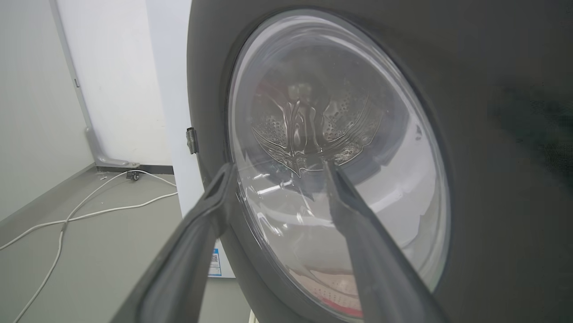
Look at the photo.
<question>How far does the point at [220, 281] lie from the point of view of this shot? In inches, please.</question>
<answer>24.6 in</answer>
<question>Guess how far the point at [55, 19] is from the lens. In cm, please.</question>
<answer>79.9 cm</answer>
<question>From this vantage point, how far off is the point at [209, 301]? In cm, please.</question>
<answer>57.3 cm</answer>
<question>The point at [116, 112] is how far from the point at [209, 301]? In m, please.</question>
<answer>0.925 m</answer>
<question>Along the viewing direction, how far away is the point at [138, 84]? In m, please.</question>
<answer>0.937 m</answer>
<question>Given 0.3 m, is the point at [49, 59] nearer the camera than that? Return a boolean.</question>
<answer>False</answer>
